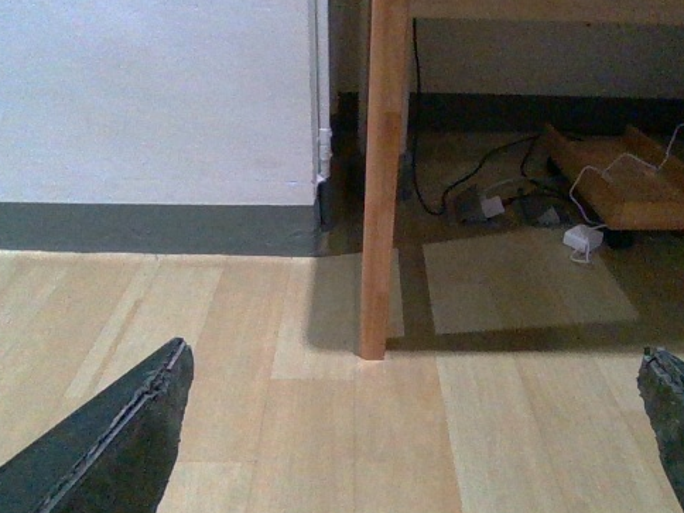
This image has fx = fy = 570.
Please tell me the depth of the point at 290,300 as seen from the camera. Answer in centimeters.
96.7 centimetres.
What's the camera depth reading for the point at 245,204 (centimeters)?
100.9 centimetres.
What's the distance between the point at 290,300 and the point at 257,431 (centimeters)?
27.8 centimetres.
Quick one: depth of the point at 257,431 (centimeters)?
73.6 centimetres.
The point at 314,279 and the point at 301,60: which one is nearer to the camera?
The point at 301,60.
